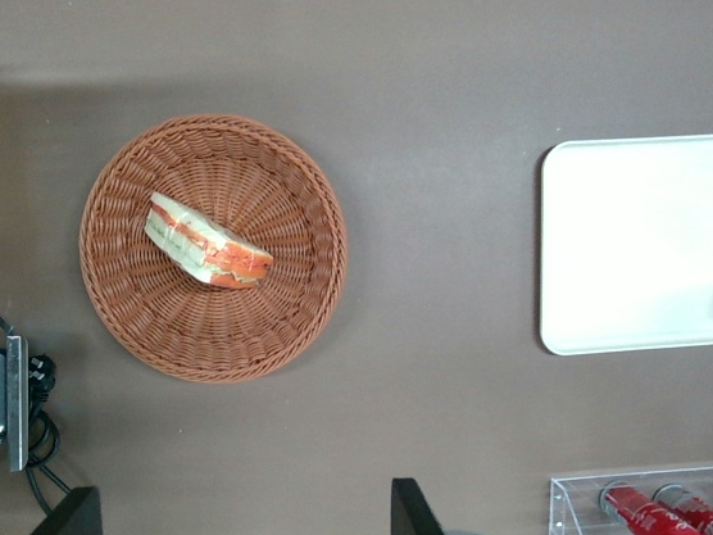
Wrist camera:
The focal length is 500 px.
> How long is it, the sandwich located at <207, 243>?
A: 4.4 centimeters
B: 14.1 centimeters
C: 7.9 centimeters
B
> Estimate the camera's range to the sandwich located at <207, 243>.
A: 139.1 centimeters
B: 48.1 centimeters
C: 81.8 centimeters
B
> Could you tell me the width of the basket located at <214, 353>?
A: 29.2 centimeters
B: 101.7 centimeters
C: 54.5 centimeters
A
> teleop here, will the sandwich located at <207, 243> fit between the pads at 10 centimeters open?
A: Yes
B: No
A
